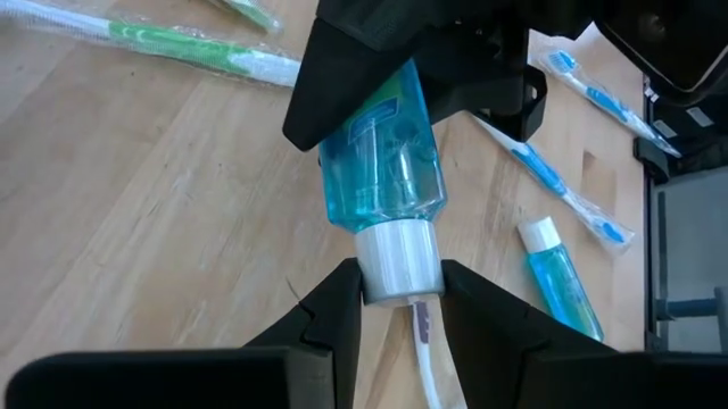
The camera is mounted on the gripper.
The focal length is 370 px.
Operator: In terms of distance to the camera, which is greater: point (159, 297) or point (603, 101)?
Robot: Point (603, 101)
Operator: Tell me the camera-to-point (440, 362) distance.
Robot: 8.0 inches
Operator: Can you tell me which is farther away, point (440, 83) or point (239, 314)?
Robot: Point (239, 314)
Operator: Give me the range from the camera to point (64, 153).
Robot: 5.8 inches
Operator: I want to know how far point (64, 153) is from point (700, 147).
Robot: 30.1 inches
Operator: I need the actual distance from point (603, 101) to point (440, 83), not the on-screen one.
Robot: 11.9 inches
